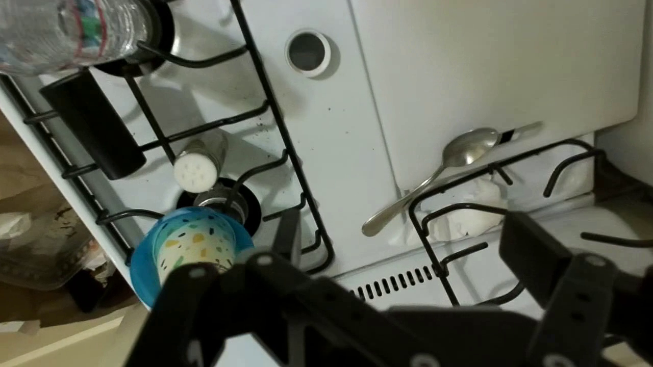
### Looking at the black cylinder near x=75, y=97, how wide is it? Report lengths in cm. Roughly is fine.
4

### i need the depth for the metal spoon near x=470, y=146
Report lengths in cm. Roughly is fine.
40

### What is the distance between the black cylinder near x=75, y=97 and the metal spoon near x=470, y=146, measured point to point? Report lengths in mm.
374

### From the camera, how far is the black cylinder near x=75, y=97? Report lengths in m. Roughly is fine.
0.31

